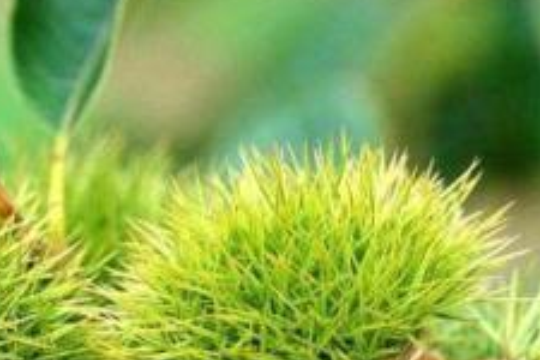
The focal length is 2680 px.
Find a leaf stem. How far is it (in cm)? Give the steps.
Location: (58, 186)
Edges: (58, 133), (58, 238)
Span in the image = 238 - 133 = 105 px
Physical span ≈ 1.4 cm
Distance from the camera = focal length × physical span / span in the image = 2680 × 1.4 / 105 = 35.7 cm
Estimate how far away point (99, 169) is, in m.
0.374
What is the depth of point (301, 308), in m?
0.331
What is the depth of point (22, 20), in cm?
38.9
